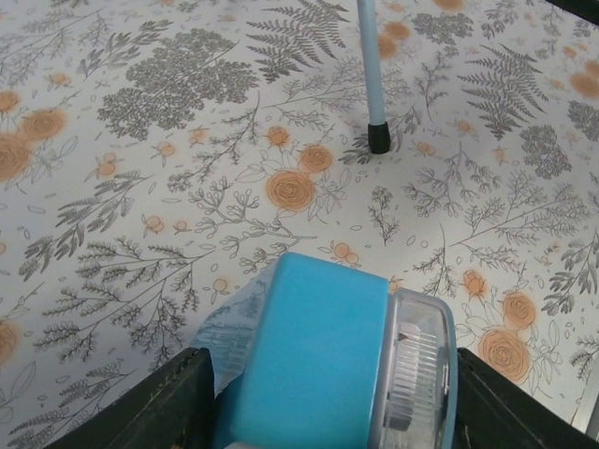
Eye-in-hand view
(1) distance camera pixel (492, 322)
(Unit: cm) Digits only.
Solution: 29.7
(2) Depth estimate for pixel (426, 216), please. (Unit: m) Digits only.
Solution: 0.335
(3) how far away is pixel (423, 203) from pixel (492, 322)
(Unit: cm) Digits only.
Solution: 10.9
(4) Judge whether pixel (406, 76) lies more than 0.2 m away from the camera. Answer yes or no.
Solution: yes
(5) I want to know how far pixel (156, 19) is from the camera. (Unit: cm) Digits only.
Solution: 40.7
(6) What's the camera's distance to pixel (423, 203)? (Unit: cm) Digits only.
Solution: 34.1
